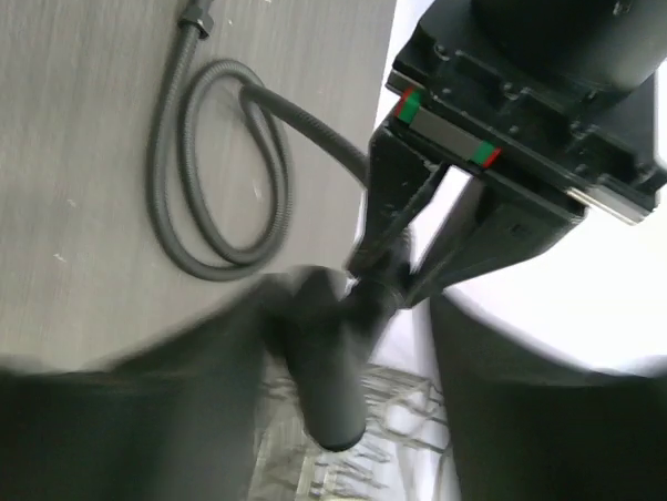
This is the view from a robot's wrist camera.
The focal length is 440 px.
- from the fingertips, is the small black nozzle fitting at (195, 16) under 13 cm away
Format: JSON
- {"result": false}
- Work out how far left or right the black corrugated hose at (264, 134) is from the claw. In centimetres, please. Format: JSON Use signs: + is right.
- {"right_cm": -9.3}
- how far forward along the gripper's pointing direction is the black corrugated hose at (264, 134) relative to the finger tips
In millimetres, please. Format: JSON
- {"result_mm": 280}
